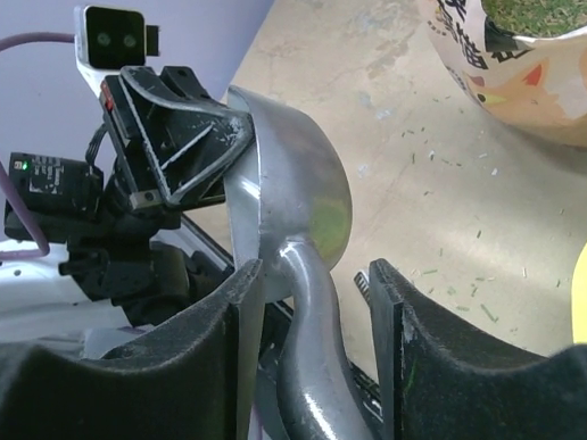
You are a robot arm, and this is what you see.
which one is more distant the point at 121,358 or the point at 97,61 The point at 97,61.
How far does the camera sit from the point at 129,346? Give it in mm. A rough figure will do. ~82mm.
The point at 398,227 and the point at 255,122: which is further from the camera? The point at 398,227.
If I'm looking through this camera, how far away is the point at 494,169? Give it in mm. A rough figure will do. ~408mm.
